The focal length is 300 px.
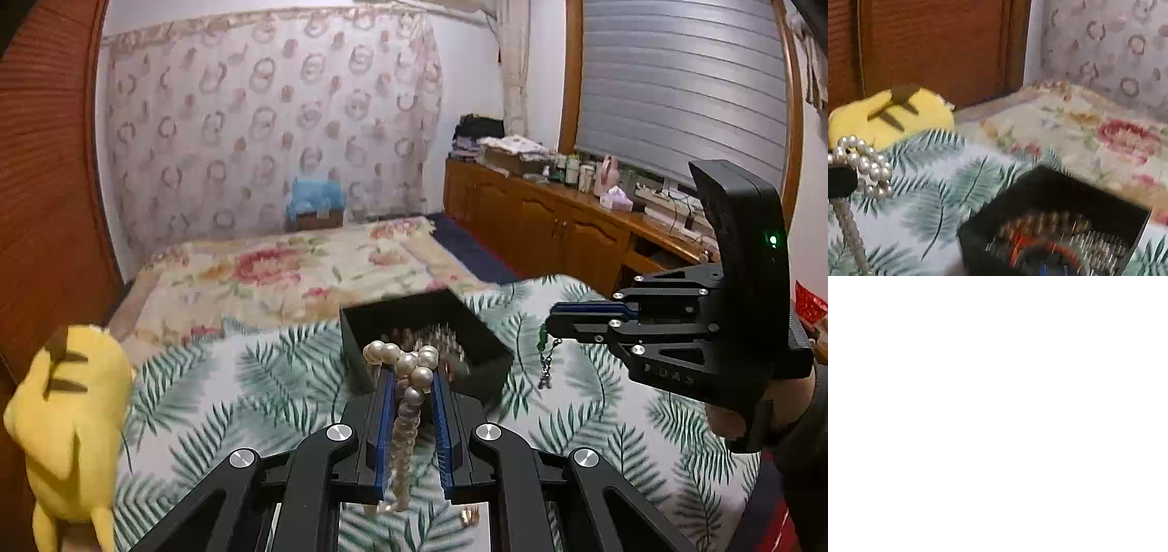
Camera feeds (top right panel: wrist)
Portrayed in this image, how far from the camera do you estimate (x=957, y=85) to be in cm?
124.1

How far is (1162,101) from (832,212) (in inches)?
80.34

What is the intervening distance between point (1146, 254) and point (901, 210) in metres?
0.278

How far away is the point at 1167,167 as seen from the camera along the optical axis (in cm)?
92.7

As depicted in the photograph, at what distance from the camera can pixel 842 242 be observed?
0.941 ft

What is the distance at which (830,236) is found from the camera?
29.4cm

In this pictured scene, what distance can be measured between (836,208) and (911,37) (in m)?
0.946

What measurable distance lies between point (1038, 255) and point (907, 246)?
137 mm

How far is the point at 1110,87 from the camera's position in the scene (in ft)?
6.731

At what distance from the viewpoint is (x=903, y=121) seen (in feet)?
2.425

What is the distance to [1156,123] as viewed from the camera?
1.228 m

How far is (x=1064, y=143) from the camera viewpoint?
40.66 inches

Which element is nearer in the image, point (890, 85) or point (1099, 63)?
point (890, 85)

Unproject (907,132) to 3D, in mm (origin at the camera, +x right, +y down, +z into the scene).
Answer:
(-229, -21, 733)

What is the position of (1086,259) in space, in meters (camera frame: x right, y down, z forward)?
(0.078, 0.108, 0.242)

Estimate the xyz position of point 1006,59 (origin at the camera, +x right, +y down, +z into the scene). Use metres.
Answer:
(0.031, -0.385, 1.421)

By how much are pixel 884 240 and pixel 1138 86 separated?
2.021 metres

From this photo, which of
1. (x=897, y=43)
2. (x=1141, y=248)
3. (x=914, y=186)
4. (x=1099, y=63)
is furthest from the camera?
(x=1099, y=63)

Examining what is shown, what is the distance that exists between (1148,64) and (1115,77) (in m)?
0.266

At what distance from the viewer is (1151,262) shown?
0.248m

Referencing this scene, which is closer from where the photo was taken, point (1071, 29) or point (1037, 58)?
point (1071, 29)

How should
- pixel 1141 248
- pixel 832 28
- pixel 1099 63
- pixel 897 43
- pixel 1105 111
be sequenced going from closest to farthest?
1. pixel 1141 248
2. pixel 832 28
3. pixel 897 43
4. pixel 1105 111
5. pixel 1099 63

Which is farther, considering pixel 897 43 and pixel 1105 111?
pixel 1105 111
